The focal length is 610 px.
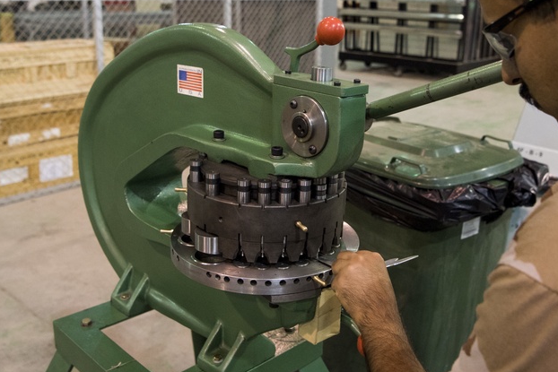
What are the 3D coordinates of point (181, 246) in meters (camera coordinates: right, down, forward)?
(-0.20, 0.12, 1.30)

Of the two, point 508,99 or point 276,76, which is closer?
point 276,76

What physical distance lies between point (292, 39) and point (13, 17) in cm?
610

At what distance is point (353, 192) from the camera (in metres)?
1.94

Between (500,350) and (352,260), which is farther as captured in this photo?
(352,260)

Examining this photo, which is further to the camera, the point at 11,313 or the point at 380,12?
the point at 380,12

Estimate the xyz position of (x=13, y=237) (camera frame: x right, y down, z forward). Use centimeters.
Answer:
(-149, 28, 358)

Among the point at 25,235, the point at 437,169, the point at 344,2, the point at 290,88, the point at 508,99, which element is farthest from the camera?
the point at 344,2

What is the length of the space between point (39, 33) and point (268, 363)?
33.2ft

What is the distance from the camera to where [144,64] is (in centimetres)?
134

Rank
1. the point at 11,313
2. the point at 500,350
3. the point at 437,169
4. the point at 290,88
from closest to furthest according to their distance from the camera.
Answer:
the point at 500,350, the point at 290,88, the point at 437,169, the point at 11,313

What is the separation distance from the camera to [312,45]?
1.14 meters

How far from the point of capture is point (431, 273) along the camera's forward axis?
186 cm

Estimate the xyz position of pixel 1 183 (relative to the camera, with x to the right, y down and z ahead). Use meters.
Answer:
(-1.79, -0.02, 4.09)

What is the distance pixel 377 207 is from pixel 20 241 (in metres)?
2.40

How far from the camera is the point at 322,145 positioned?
3.48 feet

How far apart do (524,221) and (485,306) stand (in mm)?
126

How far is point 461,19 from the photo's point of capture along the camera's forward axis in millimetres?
7740

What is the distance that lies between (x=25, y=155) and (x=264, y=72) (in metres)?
3.47

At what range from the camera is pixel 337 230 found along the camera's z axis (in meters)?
1.27

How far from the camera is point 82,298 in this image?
9.56 ft

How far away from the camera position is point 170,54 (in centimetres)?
127

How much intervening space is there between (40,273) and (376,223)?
1.93 m
